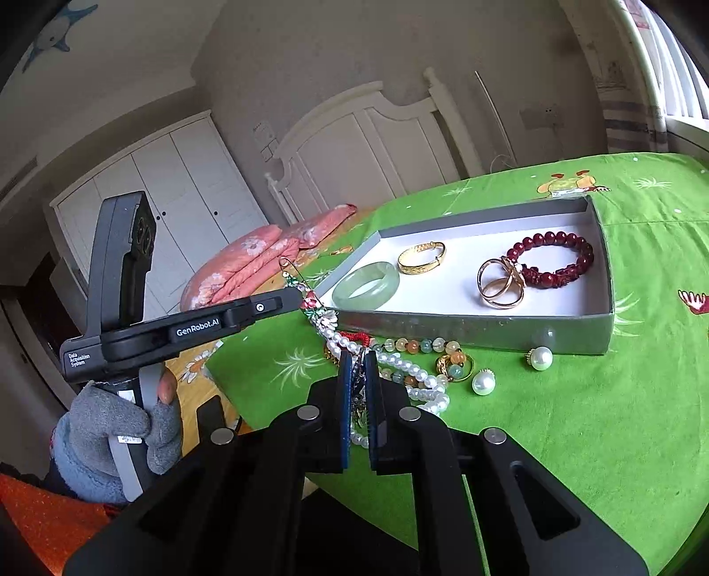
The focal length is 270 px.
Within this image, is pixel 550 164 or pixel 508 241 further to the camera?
pixel 550 164

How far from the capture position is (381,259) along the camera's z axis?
1.205 feet

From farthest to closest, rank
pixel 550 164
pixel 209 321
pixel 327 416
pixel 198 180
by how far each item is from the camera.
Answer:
pixel 198 180, pixel 550 164, pixel 209 321, pixel 327 416

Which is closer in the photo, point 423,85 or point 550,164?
point 550,164

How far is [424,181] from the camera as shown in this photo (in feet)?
4.11

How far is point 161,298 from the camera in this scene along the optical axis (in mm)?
1802

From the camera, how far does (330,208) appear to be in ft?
5.79

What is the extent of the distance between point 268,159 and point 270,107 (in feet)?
1.49

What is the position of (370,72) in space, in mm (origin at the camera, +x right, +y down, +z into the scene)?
(67, -1089, 1025)

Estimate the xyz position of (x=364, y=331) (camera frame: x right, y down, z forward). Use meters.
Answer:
(0.007, 0.033, 0.240)

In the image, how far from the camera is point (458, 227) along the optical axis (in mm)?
301

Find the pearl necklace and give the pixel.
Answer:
(400,364)

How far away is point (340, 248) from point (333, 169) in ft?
4.02

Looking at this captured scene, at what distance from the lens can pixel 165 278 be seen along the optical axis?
1822mm

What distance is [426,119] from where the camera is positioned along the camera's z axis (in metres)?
1.03

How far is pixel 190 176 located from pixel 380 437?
255.4 cm

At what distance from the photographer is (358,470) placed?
0.13 m

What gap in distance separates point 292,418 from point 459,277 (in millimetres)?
209
